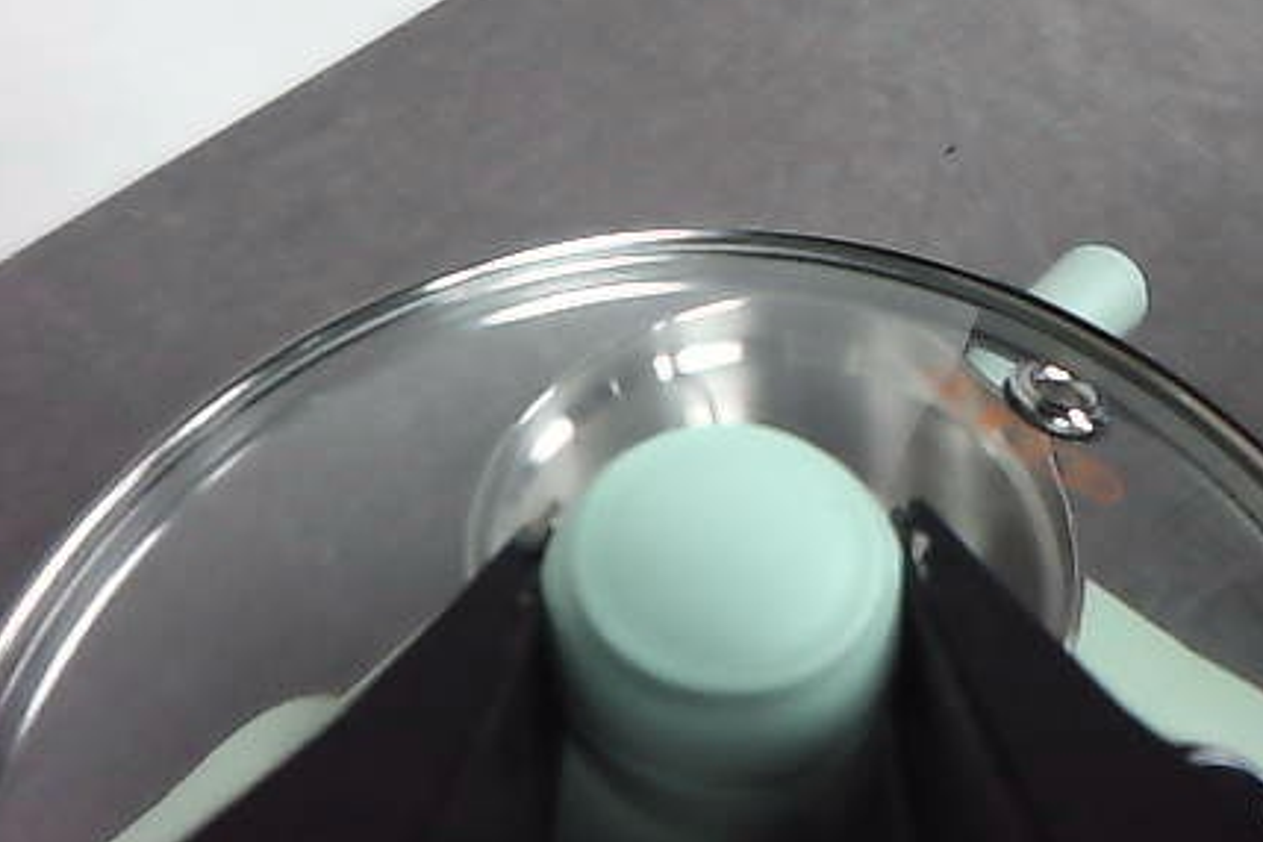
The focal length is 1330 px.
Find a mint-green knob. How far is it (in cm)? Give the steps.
Pixel: (719, 575)
Opposite edges: (722, 425), (722, 787)
Span in pixels = 787 - 425 = 362 px
Real span ≈ 3.0 cm
Distance from the camera = focal length · real span / span in pixels = 1330 · 3.0 / 362 = 11.0 cm
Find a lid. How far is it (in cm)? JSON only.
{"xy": [254, 566], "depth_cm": 16.8}
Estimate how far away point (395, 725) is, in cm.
8.6
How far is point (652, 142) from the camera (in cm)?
65.5
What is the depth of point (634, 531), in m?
0.11
